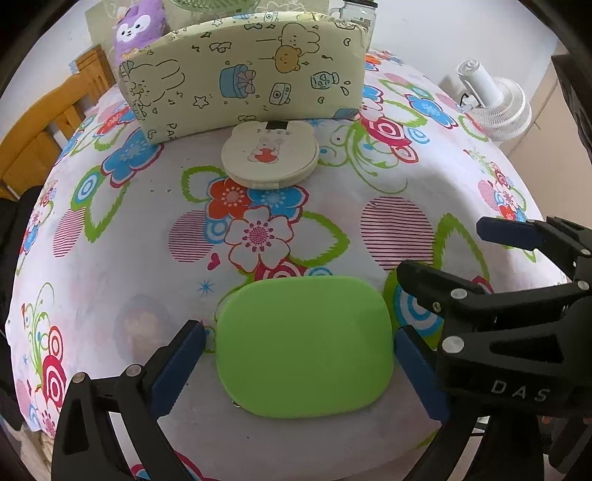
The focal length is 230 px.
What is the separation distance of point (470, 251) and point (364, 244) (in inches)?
3.60

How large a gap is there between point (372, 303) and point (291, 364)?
50mm

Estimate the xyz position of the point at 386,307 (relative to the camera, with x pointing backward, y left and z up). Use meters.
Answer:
(-0.111, -0.047, -0.026)

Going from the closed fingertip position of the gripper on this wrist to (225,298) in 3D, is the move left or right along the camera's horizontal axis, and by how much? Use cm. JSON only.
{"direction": "left", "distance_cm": 4.0}

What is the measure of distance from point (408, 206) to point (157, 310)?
18.0 cm

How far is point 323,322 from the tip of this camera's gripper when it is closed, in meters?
0.028

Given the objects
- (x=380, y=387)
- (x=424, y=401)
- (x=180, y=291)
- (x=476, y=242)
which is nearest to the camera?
(x=424, y=401)

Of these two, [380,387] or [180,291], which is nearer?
[380,387]

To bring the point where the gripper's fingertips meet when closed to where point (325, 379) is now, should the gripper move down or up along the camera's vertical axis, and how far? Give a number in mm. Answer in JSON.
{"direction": "down", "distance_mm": 22}

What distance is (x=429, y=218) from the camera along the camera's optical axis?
0.146 metres

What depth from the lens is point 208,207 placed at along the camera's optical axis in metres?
0.141

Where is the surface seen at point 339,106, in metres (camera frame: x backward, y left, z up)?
(-0.168, -0.036, 0.135)

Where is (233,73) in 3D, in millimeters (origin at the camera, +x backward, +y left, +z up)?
(-124, 49, 139)

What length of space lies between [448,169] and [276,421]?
244 mm

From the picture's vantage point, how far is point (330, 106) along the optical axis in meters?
0.167

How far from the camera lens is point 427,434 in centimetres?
8.8

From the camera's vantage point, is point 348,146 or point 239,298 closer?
point 239,298

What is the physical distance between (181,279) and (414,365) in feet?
0.425

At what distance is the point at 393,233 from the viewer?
0.139 m

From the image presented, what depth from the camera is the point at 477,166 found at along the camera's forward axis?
18.3cm

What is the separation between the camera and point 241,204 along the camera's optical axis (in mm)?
144

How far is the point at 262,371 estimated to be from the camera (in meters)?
0.096

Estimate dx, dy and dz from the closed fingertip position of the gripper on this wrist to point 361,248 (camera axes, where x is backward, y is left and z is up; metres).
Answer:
(-0.003, -0.039, 0.041)

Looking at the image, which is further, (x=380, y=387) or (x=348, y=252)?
(x=348, y=252)

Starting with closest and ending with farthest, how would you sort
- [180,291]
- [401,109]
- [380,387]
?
1. [380,387]
2. [180,291]
3. [401,109]

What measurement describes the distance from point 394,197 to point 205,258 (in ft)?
0.444

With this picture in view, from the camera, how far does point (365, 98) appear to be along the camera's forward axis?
0.214 metres
